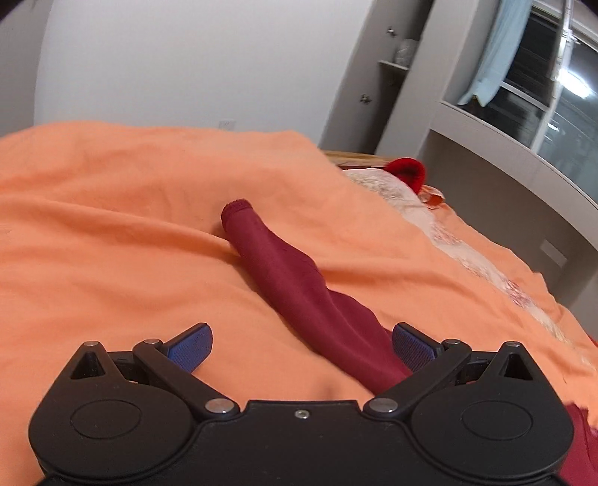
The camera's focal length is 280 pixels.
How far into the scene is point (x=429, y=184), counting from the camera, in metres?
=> It's roughly 2.034 metres from the lens.
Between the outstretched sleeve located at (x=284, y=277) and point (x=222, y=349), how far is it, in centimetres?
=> Around 9.2 centimetres.
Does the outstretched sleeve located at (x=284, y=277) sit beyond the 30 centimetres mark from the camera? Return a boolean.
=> false
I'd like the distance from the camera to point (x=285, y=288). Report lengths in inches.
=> It's roughly 9.4 inches from the lens.
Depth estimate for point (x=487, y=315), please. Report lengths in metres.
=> Roughly 0.340 metres.
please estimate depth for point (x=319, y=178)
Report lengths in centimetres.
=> Depth: 41.1 centimetres.
